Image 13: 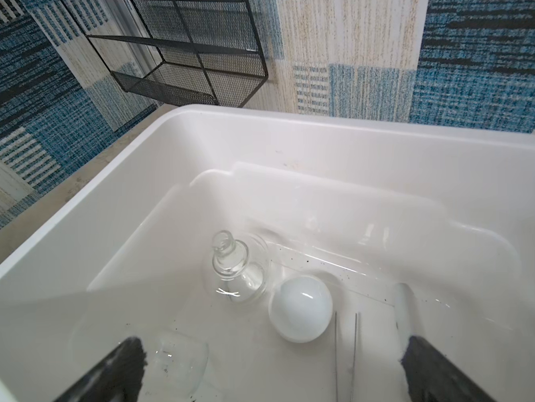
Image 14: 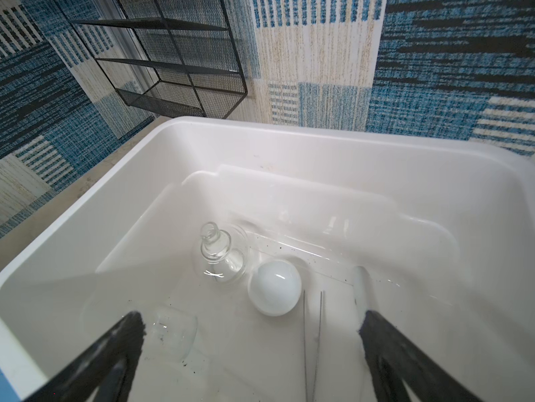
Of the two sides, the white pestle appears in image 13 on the right.
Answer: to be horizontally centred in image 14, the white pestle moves left.
